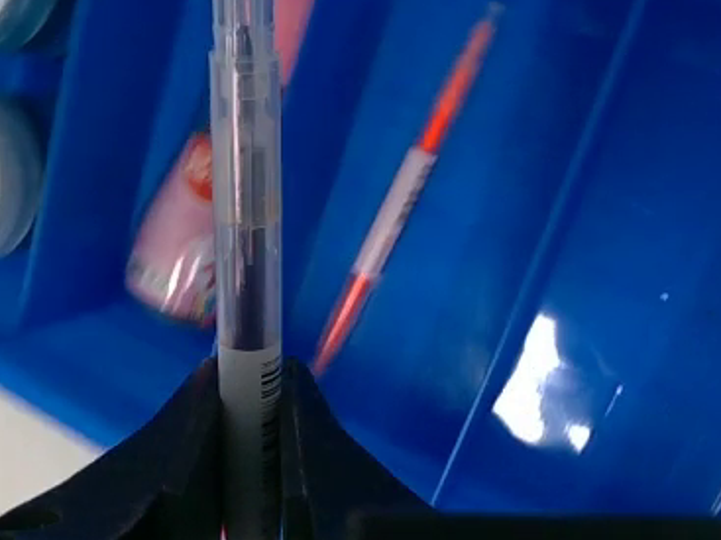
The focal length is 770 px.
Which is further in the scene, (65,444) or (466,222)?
(65,444)

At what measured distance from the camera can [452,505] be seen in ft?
0.89

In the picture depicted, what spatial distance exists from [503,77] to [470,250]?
2.31 inches

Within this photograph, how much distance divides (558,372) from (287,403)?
0.17 meters

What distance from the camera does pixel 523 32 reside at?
256 mm

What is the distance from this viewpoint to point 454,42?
264 millimetres

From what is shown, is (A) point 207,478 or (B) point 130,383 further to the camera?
(B) point 130,383

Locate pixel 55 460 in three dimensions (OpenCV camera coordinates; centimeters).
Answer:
(-15.0, 9.4, 36.5)

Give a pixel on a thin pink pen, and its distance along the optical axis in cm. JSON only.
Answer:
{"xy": [405, 193], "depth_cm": 27.0}

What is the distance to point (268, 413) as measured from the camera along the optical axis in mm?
120

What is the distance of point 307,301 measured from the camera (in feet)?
0.97

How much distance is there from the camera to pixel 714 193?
0.25m

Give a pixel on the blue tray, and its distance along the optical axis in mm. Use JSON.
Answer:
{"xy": [661, 211], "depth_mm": 251}

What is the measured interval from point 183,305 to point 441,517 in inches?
9.47

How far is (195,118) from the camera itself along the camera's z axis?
0.30 meters

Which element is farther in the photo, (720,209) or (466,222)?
(466,222)

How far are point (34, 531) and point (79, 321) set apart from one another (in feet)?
0.81

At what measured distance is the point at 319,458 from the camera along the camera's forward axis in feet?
0.31

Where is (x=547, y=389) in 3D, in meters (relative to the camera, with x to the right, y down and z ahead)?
(0.064, 0.041, 0.272)

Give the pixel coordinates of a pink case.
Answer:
(199, 211)

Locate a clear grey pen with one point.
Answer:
(244, 171)
